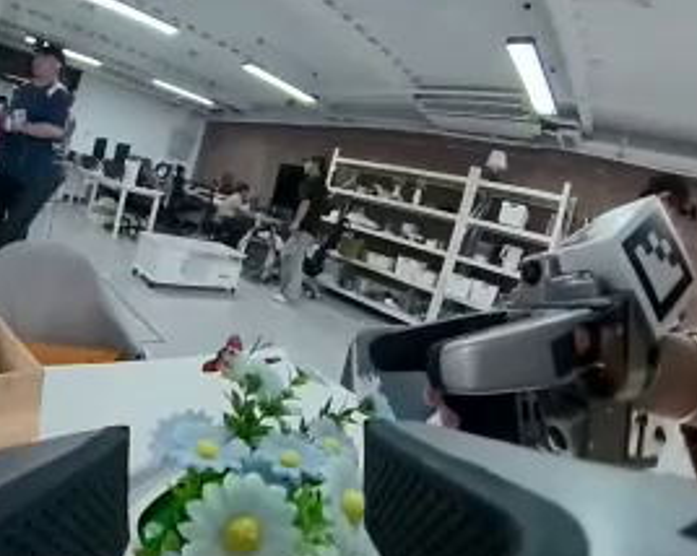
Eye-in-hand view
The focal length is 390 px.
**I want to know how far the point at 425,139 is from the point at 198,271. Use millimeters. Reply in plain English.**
Straight-line distance, the point at 425,139 to the point at 198,271: 3270 millimeters.

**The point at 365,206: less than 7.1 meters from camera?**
Yep.

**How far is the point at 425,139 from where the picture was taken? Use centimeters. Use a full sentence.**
From where the picture was taken, the point at 425,139 is about 493.8 centimeters away.

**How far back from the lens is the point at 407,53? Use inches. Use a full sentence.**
The camera is separated from the point at 407,53 by 149.2 inches.

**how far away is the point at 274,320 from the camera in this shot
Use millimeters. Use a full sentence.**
From the viewpoint of this photo, the point at 274,320 is 3628 millimeters away.

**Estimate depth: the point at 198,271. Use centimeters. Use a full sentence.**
Along the camera's viewing axis, the point at 198,271 is 362.9 centimeters out.

